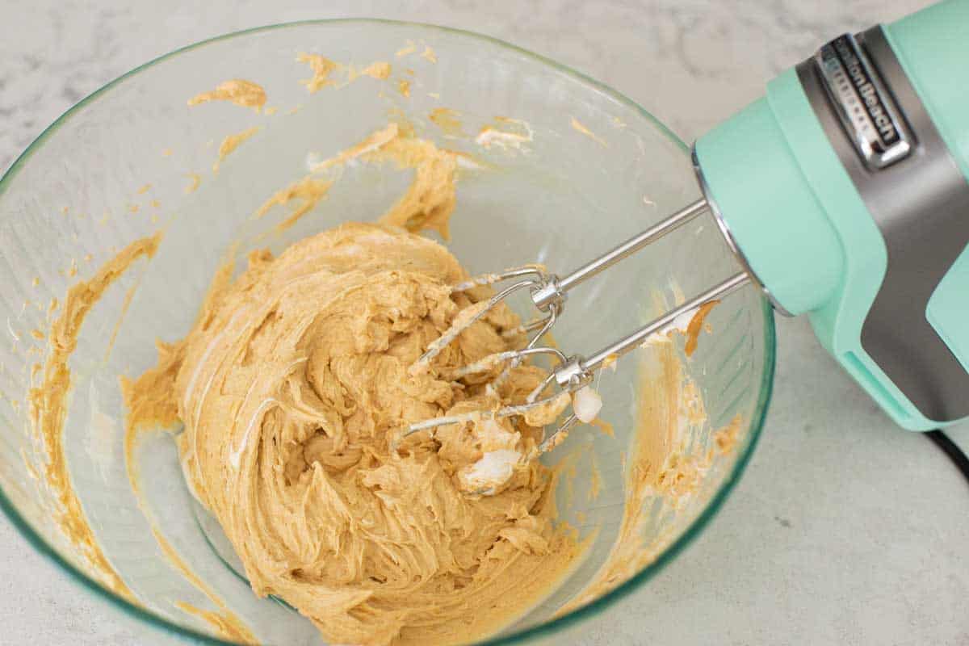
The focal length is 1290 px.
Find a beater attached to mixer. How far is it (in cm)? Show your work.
Pixel: (552, 307)
Edge pixels: (407, 429), (744, 272)
Size in the image = sqrt((744 - 407)^2 + (429 - 272)^2) = 372 px
True size: about 14.8 cm
Depth = focal length * true size / size in the image = 1290 * 14.8 / 372 = 51.3 cm
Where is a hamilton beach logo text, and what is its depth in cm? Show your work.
Pixel: (862, 102)
Edge pixels: (830, 42), (891, 163)
Size in the image = sqrt((891 - 830)^2 + (163 - 42)^2) = 136 px
True size: about 4.6 cm
Depth = focal length * true size / size in the image = 1290 * 4.6 / 136 = 43.6 cm
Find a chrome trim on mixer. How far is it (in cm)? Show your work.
Pixel: (731, 236)
Edge pixels: (692, 150), (785, 315)
Size in the image = sqrt((785 - 692)^2 + (315 - 150)^2) = 189 px
True size: about 6.8 cm
Depth = focal length * true size / size in the image = 1290 * 6.8 / 189 = 46.4 cm
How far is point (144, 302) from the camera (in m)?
0.594
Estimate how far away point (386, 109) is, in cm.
61.9
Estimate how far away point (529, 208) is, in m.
0.630
